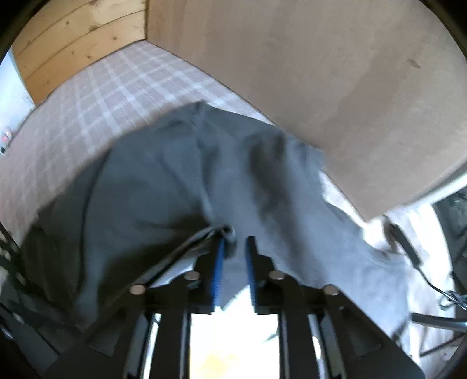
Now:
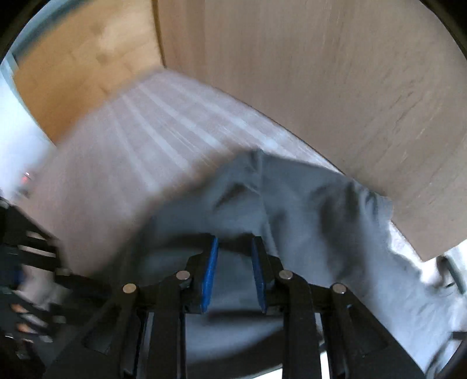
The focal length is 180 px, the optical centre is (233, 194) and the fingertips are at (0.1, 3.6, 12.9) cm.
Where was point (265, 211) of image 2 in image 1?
[200, 148]
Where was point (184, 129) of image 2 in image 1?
[149, 87]
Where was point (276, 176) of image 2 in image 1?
[216, 122]
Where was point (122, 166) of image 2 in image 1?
[94, 116]
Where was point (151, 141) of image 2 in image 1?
[120, 96]
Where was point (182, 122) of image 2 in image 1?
[148, 82]
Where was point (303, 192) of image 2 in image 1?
[238, 136]
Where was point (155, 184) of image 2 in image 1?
[118, 127]
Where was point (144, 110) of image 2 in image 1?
[119, 72]
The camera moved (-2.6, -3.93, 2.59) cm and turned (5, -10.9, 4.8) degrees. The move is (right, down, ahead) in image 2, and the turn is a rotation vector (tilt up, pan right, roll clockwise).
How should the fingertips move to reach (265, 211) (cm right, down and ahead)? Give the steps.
In image 1: (200, 148)
Lens distortion: small
Corrected for the turn = (200, 148) rotated by (-5, 10.9, -4.8) degrees = (232, 166)
Shift in y = 166 - 211 = -45 px
Pixels from centre = 166 - 194 = -28 px
Depth = (focal length * move down - pixels from centre * move ahead) / shift = (180 * (-3.93) - (-28) * 2.59) / (-45) = (-707.4 - (-72.52)) / (-45) = -634.88 / (-45) = 14.1 cm
Right of the camera = (x - centre x) * depth / focal length = (265 - 233) * 14.1 / 180 = 2.5 cm
Down from the camera = (y - centre y) * depth / focal length = (211 - 194) * 14.1 / 180 = 1.3 cm
From the fingertips = (right, down, depth) - fingertips = (2.5, 1.3, 14.1) - (0.1, 3.6, 12.9) = (2.4, -2.3, 1.2) cm
Between the fingers? no
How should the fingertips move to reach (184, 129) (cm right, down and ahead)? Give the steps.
In image 1: (149, 87)
Lens distortion: too large to triangulate
Depth ~ 18.5 cm
Right of the camera ~ -5.4 cm
Down from the camera ~ -7.3 cm
From the fingertips = (right, down, depth) - fingertips = (-5.4, -7.3, 18.5) - (0.1, 3.6, 12.9) = (-5.5, -10.9, 5.6) cm
Between the fingers? no
